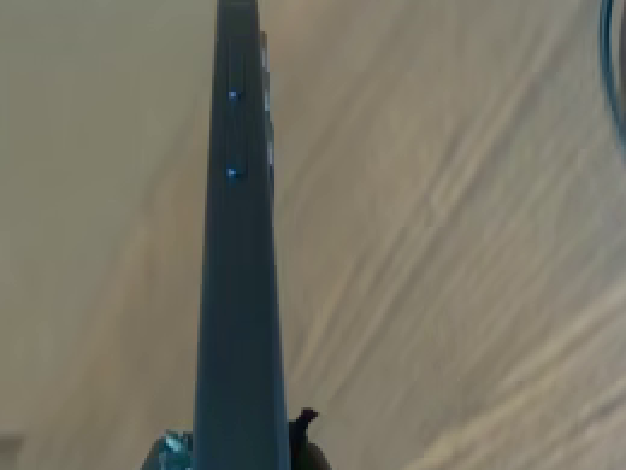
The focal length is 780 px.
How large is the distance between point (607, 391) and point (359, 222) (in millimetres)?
189

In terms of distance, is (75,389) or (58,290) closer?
(58,290)

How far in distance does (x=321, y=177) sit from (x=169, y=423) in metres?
0.293

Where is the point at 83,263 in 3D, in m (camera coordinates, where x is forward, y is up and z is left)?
(0.798, -0.030, 0.239)

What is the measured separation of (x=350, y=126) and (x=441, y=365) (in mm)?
165

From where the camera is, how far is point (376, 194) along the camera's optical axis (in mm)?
482

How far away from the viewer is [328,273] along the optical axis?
1.692 ft

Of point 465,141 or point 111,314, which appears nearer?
point 465,141

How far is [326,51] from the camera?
53.2 centimetres

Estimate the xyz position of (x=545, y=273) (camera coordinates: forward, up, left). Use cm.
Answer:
(37.9, -1.8, -10.9)

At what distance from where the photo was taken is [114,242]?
79.2 cm

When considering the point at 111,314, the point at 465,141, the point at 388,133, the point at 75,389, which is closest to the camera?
the point at 465,141

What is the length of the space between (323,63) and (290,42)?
49 millimetres

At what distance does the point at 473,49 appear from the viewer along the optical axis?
0.423m

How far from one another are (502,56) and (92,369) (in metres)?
0.604

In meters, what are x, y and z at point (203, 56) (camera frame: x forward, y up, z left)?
(0.651, 0.151, 0.093)

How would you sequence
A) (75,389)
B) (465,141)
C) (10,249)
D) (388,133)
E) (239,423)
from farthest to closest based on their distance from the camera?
(75,389)
(10,249)
(388,133)
(465,141)
(239,423)

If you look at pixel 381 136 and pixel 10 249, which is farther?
pixel 10 249

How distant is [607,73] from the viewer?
0.358 metres

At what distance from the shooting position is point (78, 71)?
619 millimetres

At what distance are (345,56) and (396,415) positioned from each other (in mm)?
229

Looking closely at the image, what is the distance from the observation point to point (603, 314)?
354 mm

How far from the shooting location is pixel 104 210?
750mm
